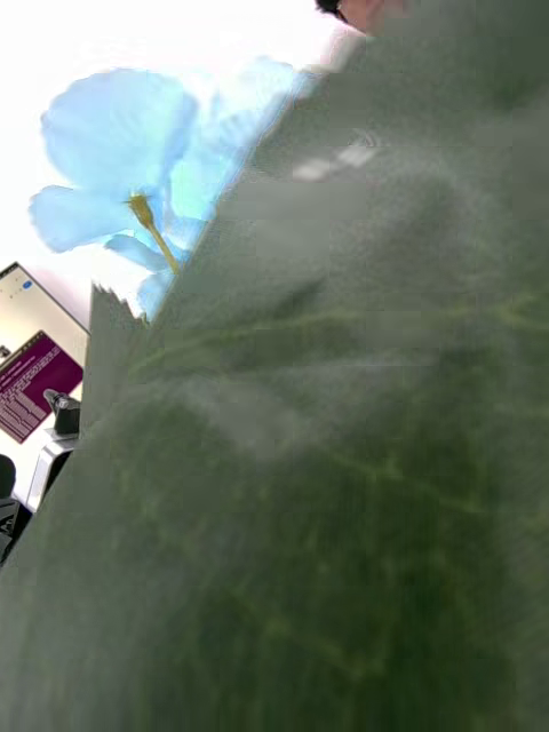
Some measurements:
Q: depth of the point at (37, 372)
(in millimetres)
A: 1909 millimetres
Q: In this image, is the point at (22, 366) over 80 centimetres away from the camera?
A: yep
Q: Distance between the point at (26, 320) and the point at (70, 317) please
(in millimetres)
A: 187 millimetres
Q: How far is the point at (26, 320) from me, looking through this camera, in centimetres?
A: 193.8 centimetres
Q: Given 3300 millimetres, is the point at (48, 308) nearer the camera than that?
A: yep
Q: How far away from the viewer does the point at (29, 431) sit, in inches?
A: 72.5 inches
